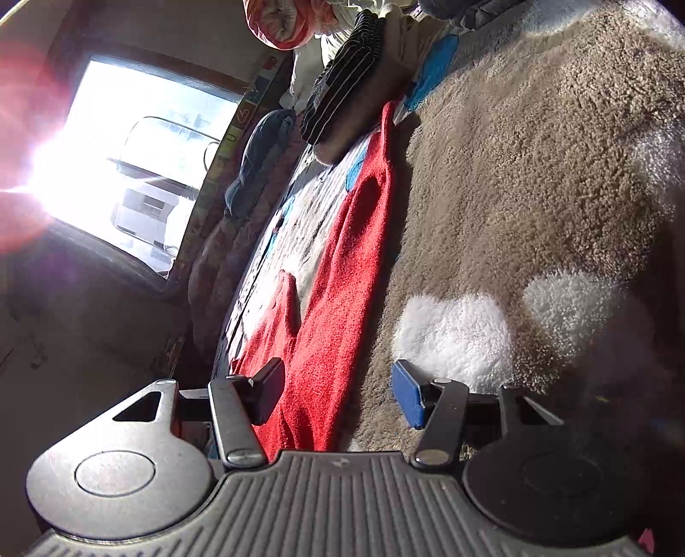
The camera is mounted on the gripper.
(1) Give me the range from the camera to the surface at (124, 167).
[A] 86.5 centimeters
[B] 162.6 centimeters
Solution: B
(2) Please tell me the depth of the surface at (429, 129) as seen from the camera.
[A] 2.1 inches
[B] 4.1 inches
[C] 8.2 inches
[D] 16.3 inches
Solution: C
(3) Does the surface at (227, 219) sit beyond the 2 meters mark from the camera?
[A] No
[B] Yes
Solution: A
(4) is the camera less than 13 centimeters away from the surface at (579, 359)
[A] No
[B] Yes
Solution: B
